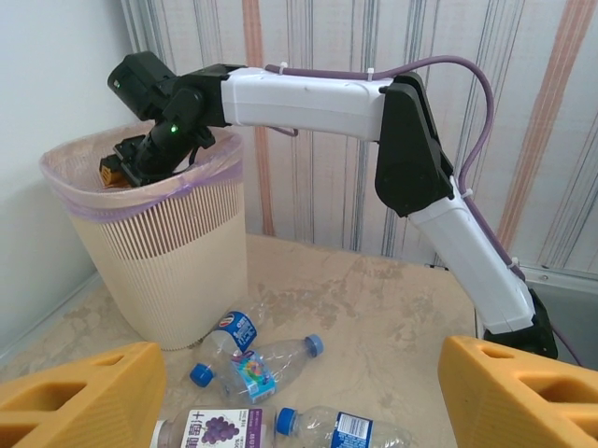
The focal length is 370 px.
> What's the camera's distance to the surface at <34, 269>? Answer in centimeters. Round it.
70 cm.
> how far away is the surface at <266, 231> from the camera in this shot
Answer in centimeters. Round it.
94 cm.
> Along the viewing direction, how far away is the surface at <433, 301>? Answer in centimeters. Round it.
66 cm.
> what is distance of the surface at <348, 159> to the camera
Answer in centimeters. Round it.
76 cm.
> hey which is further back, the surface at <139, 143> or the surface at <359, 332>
The surface at <359, 332>.
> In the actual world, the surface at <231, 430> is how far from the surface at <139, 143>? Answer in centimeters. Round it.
40 cm.
